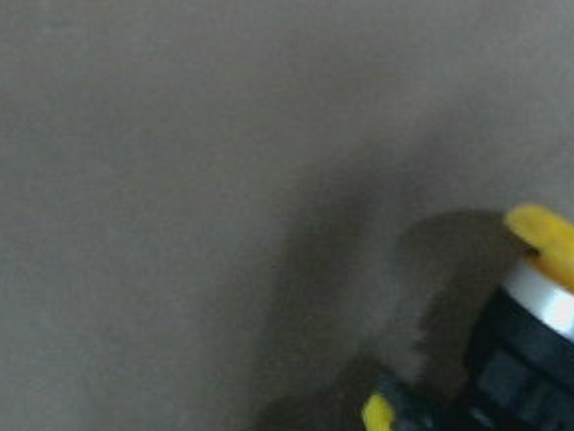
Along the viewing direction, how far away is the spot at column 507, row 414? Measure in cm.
13.3 cm

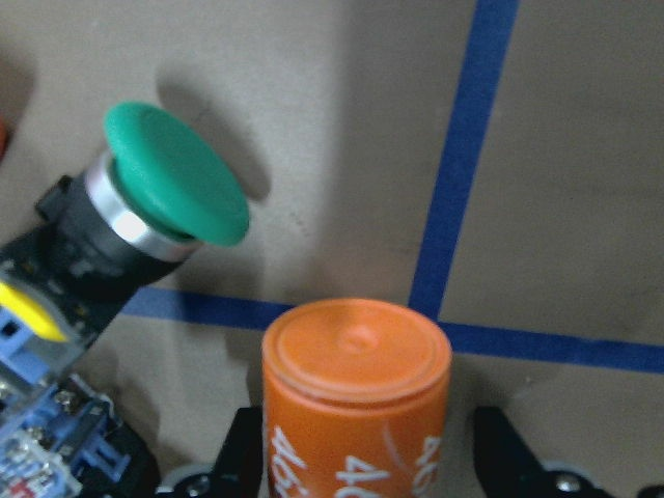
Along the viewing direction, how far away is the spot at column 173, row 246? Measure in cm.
10.5 cm

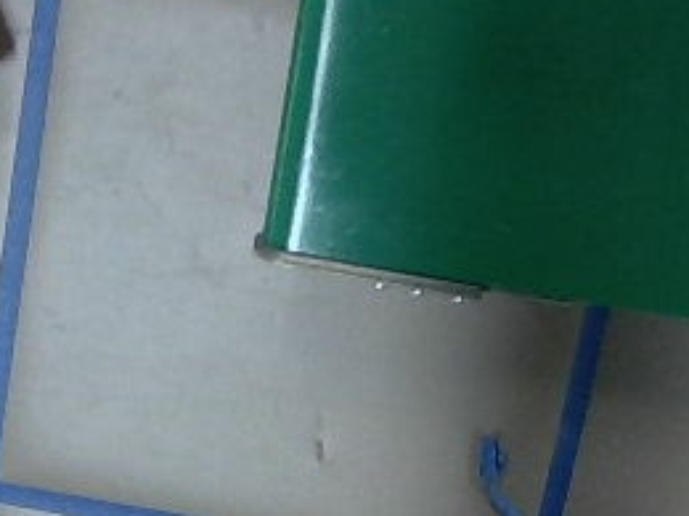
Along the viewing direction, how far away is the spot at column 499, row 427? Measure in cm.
52.3 cm

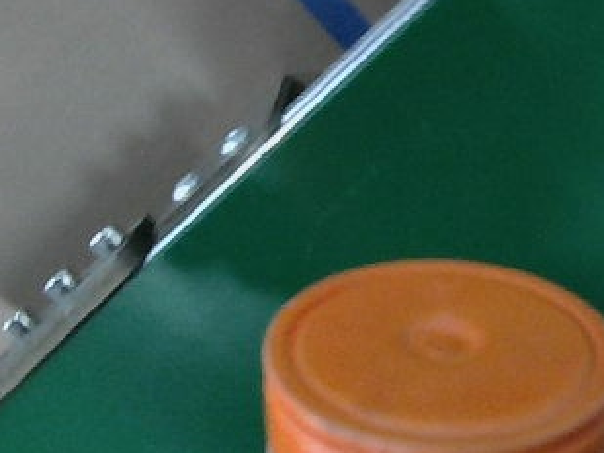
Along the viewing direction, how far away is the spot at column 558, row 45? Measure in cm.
17.5 cm

